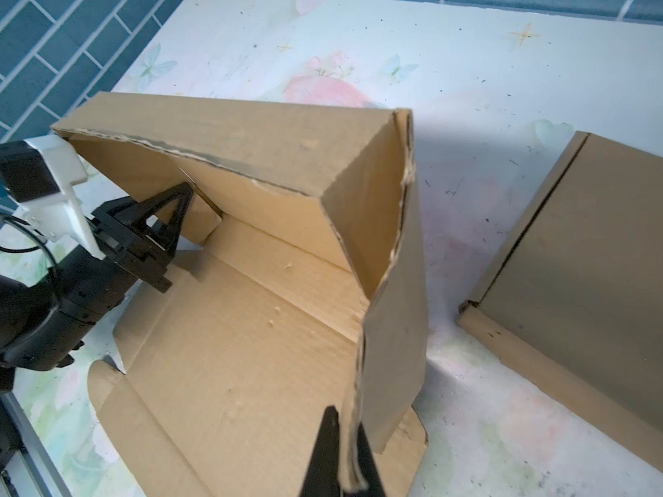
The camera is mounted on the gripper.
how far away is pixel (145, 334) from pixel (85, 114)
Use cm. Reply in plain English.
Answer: From pixel (85, 114) to pixel (145, 334) it is 22.8 cm.
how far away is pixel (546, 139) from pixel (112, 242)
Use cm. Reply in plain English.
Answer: From pixel (112, 242) to pixel (546, 139) it is 43.0 cm.
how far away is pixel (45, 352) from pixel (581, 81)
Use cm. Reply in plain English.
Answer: From pixel (581, 81) to pixel (45, 352) it is 57.4 cm.
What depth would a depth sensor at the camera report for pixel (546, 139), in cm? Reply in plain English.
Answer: The image puts pixel (546, 139) at a depth of 28.7 cm.
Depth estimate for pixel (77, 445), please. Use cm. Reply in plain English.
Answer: The image puts pixel (77, 445) at a depth of 31.4 cm.
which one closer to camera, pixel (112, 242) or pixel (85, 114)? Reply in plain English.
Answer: Of pixel (112, 242) and pixel (85, 114), the shallower in depth is pixel (85, 114).
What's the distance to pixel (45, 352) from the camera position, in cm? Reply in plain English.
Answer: Pixel (45, 352) is at a depth of 24.6 cm.
